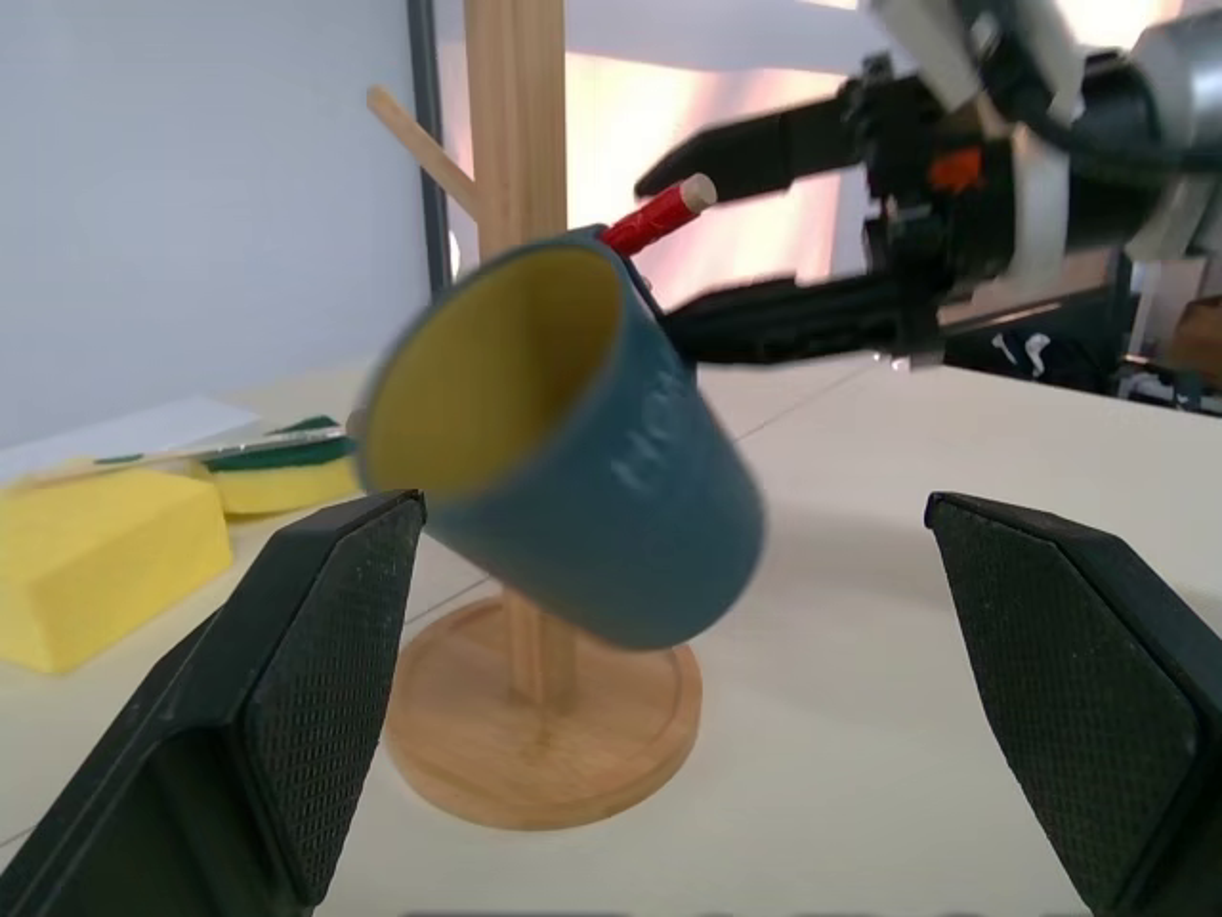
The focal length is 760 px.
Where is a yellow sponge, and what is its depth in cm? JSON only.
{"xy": [100, 553], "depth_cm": 33.1}
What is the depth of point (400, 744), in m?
0.273
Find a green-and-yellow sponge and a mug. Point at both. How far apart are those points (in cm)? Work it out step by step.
Green-and-yellow sponge: at (291, 478), depth ≈ 44.6 cm
Mug: at (562, 444), depth ≈ 15.1 cm
Difference in the image plane ≈ 18.0 cm
Depth difference = 44.6 - 15.1 = 29.5 cm
Distance = √(difference in the image plane² + depth difference²) = √(18.0² + 29.5²) = 34.6 cm
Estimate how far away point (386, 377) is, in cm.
20.0
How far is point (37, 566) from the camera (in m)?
0.314
